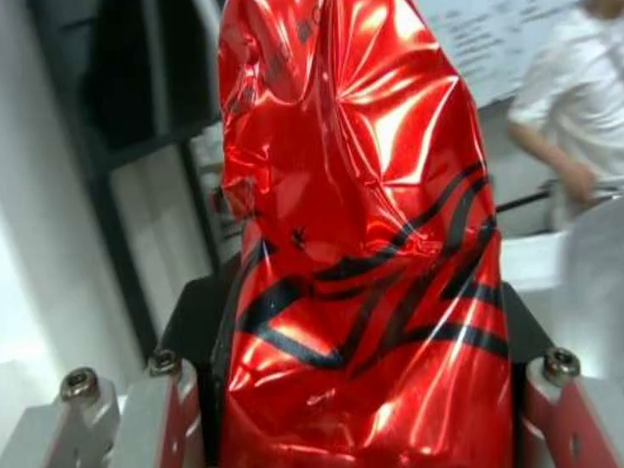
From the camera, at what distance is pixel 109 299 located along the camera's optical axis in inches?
33.15

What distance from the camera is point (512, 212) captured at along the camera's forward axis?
259.6cm

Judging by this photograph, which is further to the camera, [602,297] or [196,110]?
[196,110]

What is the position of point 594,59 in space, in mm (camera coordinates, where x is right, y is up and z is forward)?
(987, 455, 1455)

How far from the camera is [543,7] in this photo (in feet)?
7.232

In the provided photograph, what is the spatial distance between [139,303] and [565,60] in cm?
155.0

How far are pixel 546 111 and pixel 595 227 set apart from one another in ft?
4.812

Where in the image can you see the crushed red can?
(365, 293)

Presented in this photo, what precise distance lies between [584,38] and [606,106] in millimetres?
196

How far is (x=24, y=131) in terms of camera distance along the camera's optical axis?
70.8 cm

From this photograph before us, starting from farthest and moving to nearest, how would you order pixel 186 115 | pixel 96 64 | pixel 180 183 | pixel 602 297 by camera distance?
pixel 180 183 > pixel 186 115 > pixel 96 64 > pixel 602 297

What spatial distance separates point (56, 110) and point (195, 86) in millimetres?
331

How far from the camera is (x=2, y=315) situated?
665 mm

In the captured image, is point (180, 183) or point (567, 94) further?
point (567, 94)

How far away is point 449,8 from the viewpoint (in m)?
2.190

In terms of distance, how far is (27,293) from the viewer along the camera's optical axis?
0.661 meters

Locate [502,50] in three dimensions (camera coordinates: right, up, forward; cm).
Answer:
(102.2, 73.5, 223.4)

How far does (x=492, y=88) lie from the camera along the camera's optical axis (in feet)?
7.434
